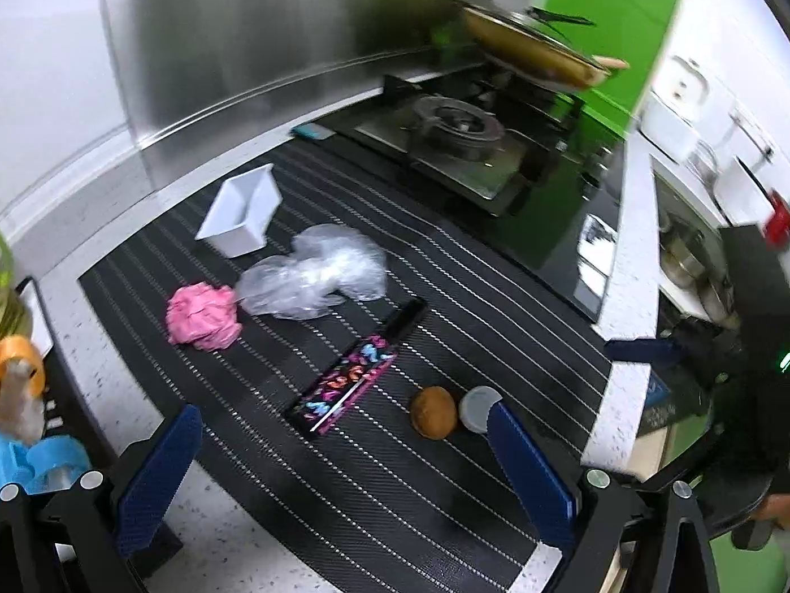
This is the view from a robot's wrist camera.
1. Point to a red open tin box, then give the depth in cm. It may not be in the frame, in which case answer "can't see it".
can't see it
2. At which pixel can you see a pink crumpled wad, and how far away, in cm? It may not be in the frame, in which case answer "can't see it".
(203, 316), 21 centimetres
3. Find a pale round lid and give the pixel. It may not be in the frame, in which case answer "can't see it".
(478, 409)
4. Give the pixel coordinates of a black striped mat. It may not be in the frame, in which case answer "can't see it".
(398, 491)
